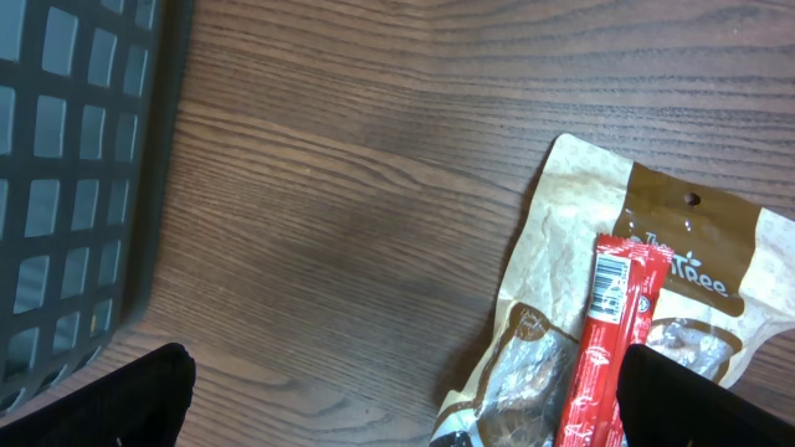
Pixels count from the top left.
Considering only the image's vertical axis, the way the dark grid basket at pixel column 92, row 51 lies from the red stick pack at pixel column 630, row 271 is up.
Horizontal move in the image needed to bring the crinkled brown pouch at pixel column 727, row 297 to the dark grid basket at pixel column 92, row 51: left.
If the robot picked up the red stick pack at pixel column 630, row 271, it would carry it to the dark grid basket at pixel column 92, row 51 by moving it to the left in the frame.
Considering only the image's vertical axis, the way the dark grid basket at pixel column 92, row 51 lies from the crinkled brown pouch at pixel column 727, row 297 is up.
